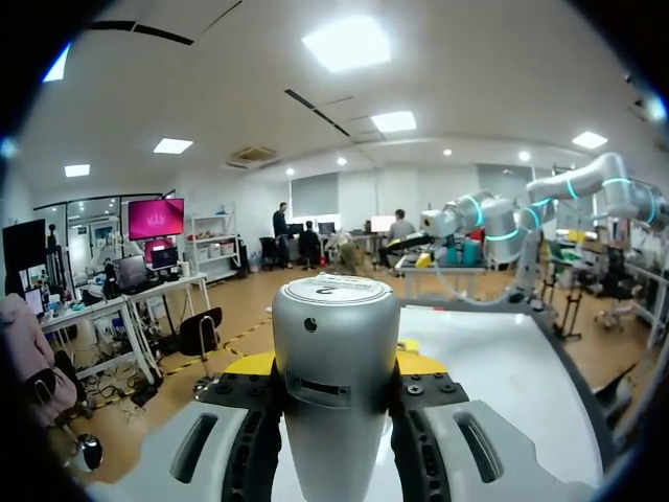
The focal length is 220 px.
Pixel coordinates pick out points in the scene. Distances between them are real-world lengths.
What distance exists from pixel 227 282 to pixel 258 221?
1831 mm

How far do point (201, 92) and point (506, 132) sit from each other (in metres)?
4.427

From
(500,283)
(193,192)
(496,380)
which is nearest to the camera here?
(496,380)

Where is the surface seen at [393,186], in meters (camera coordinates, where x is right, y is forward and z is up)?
(1.239, 4.826, 1.675)

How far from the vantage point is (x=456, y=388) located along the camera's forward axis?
0.203 ft

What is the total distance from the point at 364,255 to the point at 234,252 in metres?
2.965

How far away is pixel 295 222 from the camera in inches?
228.02

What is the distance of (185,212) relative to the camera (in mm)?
3796

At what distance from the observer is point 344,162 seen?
4.768m

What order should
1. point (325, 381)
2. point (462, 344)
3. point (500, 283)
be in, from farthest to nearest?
point (500, 283) → point (462, 344) → point (325, 381)

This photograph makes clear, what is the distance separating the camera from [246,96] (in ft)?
6.042

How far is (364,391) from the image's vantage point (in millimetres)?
72

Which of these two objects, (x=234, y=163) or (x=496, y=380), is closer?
(x=496, y=380)

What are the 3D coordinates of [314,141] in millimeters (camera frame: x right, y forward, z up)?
(-469, 3617, 2141)

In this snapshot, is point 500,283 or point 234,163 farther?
point 234,163

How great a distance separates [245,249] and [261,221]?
35.62 inches

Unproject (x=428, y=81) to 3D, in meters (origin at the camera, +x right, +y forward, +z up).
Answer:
(0.953, 1.670, 1.927)

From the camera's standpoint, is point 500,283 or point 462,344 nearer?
point 462,344

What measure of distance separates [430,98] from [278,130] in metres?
2.264

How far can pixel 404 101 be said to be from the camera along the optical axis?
2.220 metres

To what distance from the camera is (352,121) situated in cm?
287.0

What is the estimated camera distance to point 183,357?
61.81 inches

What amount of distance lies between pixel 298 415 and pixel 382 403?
35mm
